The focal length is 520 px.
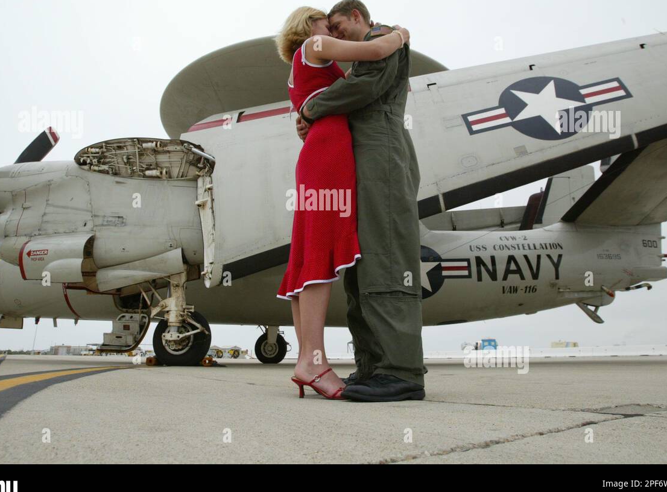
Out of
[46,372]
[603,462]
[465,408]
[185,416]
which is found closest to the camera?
[603,462]

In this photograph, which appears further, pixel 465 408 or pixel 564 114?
pixel 564 114

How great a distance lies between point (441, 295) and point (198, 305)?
13.8ft

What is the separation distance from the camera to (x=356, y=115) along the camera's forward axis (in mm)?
2707

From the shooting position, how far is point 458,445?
4.23ft

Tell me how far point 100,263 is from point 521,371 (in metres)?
5.52

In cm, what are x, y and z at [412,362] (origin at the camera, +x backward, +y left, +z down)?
(-247, -37, 55)

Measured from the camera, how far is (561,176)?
38.8 ft

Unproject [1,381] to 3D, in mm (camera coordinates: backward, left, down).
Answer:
(-3105, 2012, 823)

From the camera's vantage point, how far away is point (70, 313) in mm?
9755

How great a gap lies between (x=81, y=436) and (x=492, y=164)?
601cm

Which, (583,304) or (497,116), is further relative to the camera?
(583,304)

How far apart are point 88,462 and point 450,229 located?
10.2m

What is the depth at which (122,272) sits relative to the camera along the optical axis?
23.2 ft

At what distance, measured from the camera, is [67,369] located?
4.89m

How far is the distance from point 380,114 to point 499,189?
425 cm

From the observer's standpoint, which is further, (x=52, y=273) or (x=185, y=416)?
(x=52, y=273)

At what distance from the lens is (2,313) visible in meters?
9.67

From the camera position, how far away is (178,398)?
2.35 metres

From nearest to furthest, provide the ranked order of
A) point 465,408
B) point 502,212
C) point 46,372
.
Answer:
point 465,408
point 46,372
point 502,212

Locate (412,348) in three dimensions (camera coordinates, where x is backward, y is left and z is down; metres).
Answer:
(-2.48, -0.37, 0.48)

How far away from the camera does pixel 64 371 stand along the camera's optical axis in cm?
438

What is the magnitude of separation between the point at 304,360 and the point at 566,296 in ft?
26.5
